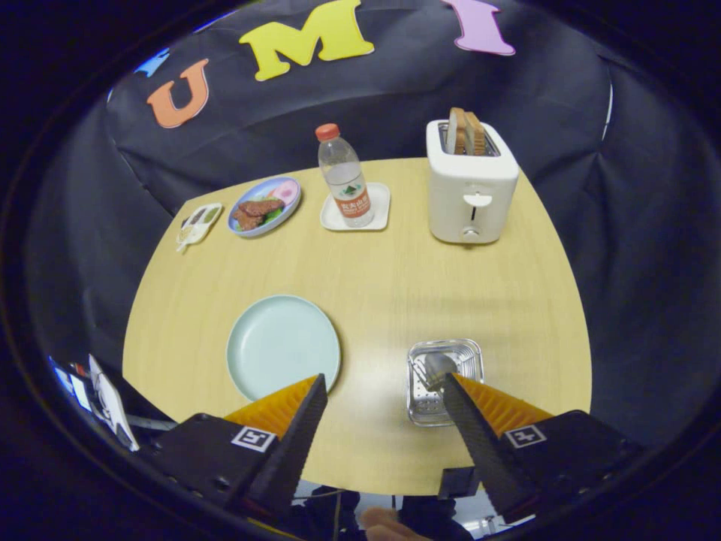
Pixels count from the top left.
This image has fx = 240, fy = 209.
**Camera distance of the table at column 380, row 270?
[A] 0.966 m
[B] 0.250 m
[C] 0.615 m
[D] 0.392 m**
[D]

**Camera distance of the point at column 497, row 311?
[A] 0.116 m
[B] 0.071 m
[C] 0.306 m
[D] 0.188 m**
[C]

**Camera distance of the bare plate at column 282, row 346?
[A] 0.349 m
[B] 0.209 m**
[A]

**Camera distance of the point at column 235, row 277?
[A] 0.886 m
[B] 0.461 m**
[B]

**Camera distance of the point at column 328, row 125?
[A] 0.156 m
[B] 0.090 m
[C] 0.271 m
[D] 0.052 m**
[C]

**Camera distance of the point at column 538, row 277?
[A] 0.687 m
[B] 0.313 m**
[B]

